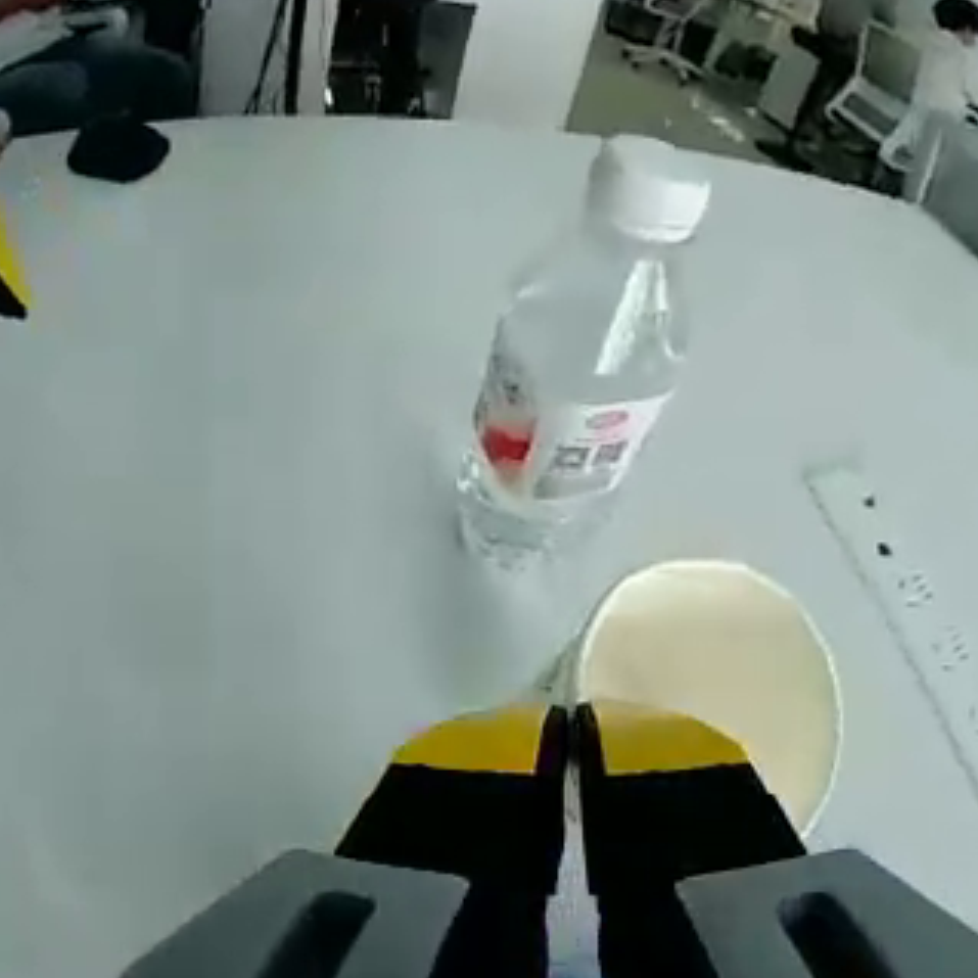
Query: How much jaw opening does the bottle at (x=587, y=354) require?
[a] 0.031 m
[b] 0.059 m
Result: [b]
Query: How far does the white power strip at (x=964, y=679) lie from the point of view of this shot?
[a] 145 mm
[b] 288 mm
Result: [b]
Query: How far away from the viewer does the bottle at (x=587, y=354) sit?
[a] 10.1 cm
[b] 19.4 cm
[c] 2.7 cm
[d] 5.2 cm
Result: [b]
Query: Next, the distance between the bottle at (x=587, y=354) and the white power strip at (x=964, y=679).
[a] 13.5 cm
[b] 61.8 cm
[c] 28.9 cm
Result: [c]
